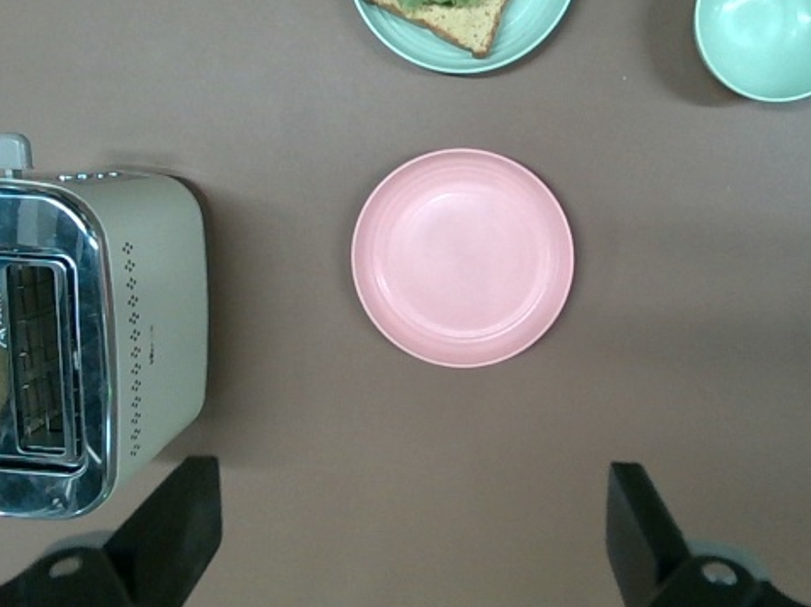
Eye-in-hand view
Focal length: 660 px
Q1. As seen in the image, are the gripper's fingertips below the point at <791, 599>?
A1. No.

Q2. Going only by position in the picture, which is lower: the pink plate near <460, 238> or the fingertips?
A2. In the picture, the fingertips appear lower than the pink plate near <460, 238>.

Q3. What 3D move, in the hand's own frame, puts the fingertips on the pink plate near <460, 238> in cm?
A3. Travel 1.3cm right, 3.4cm up and 44.7cm forward.

